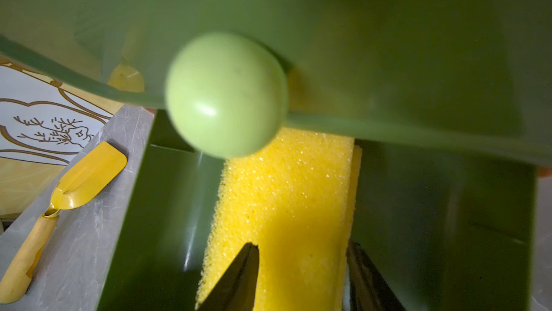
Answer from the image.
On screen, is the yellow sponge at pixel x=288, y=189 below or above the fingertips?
above
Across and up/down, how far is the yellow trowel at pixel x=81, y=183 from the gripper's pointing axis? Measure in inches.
left by 11.1 in, down by 3.2 in
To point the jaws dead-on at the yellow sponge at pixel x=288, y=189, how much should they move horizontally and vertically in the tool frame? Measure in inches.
left by 0.2 in, up by 0.9 in
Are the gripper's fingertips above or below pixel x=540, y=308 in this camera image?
above
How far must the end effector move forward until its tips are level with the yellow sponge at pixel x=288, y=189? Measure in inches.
0.6 in
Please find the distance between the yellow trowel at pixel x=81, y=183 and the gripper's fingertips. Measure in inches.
12.9 in
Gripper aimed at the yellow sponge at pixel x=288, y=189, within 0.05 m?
yes
